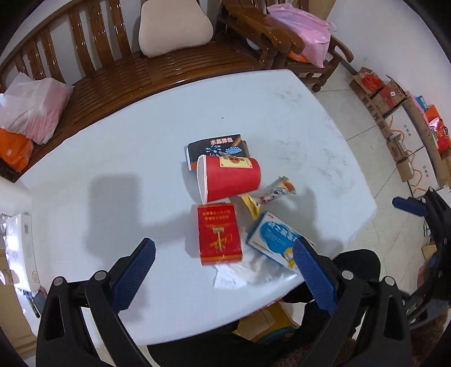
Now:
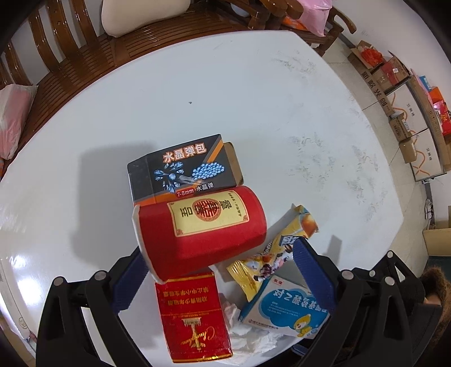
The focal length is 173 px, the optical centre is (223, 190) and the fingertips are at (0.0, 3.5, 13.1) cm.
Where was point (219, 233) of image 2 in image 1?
[239, 170]
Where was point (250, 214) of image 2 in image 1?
[253, 166]
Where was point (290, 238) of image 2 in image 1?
[277, 188]
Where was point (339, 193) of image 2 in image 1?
[312, 175]
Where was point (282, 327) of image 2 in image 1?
[275, 252]
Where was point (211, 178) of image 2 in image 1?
[235, 154]
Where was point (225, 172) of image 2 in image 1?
[242, 151]
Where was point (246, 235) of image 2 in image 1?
[251, 175]
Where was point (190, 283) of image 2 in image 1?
[219, 207]
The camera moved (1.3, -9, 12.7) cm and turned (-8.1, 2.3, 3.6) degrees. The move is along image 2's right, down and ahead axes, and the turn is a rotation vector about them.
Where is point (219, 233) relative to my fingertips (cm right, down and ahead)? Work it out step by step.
Match in image 1: (239, 170)
Lens distortion: small
Without the rotation = (239, 170) rotated by (8.1, -2.3, -3.6) degrees = (230, 144)
Shift in y = 144 − 233 = -89 px
Pixels from centre = 144 − 190 = -46 px
Depth = (focal length × move down − pixels from centre × move ahead) / shift = (173 × (-9) − (-46) × 12.7) / (-89) = (-1557 − (-584.2)) / (-89) = -972.8 / (-89) = 10.9 cm
Right of the camera = (x − centre x) × depth / focal length = (219 − 223) × 10.9 / 173 = -0.3 cm
Down from the camera = (y − centre y) × depth / focal length = (233 − 190) × 10.9 / 173 = 2.7 cm
From the fingertips = (right, down, depth) − fingertips = (-0.3, 2.7, 10.9) − (0.0, 3.5, 13.1) = (-0.3, -0.8, -2.2) cm
Between the fingers? maybe
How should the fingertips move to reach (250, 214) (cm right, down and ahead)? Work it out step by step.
Match in image 1: (253, 166)
Lens distortion: small
Without the rotation = (253, 166) rotated by (8.1, -2.3, -3.6) degrees = (244, 139)
Shift in y = 139 − 214 = -75 px
Pixels from centre = 139 − 190 = -51 px
Depth = (focal length × move down − pixels from centre × move ahead) / shift = (173 × (-9) − (-51) × 12.7) / (-75) = (-1557 − (-647.7)) / (-75) = -909.3 / (-75) = 12.1 cm
Right of the camera = (x − centre x) × depth / focal length = (250 − 223) × 12.1 / 173 = 1.9 cm
Down from the camera = (y − centre y) × depth / focal length = (214 − 190) × 12.1 / 173 = 1.7 cm
From the fingertips = (right, down, depth) − fingertips = (1.9, 1.7, 12.1) − (0.0, 3.5, 13.1) = (1.9, -1.8, -1.0) cm
Between the fingers? no
